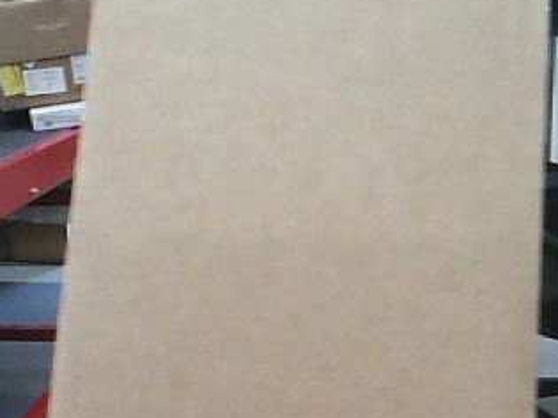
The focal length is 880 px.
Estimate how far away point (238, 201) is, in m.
0.086
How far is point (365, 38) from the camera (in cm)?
8.8
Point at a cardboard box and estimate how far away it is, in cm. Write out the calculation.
Location: (291, 316)
Edges: (63, 306), (535, 321)
Size in pixels = sqrt((535 - 63)^2 + (321 - 306)^2) = 472 px
True size: about 4.6 cm
Depth = focal length * true size / size in pixels = 880 * 4.6 / 472 = 8.6 cm
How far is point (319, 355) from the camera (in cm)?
8.4
